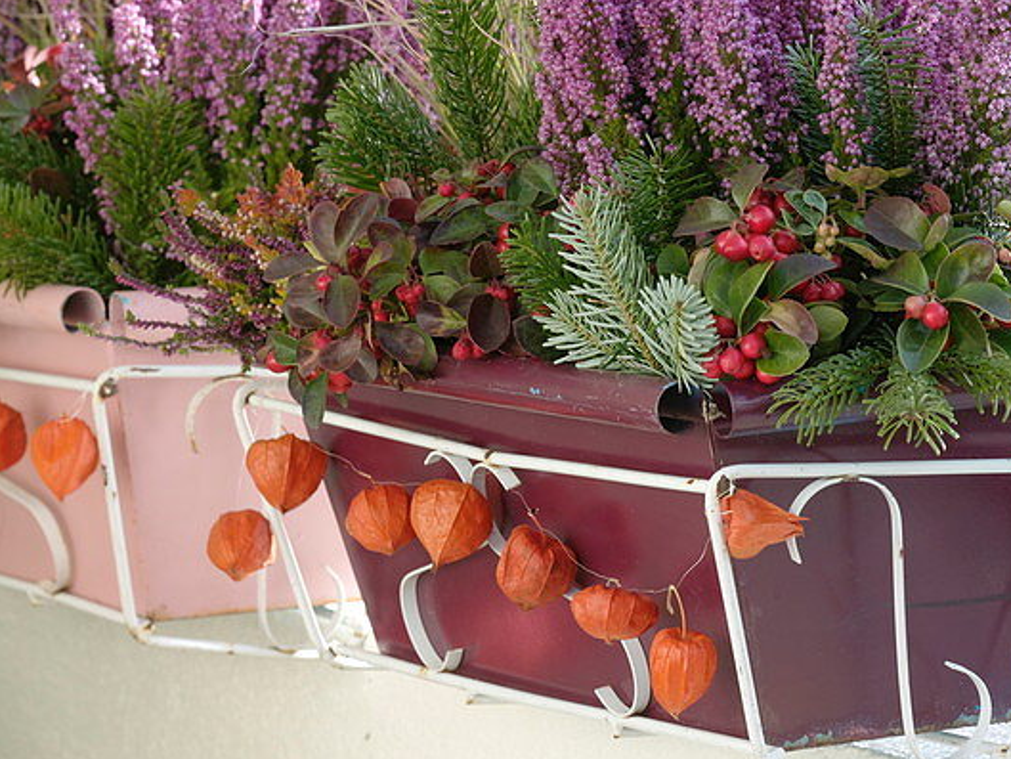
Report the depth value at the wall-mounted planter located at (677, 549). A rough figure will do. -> 1.7m.
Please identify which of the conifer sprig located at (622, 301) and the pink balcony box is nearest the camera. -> The conifer sprig.
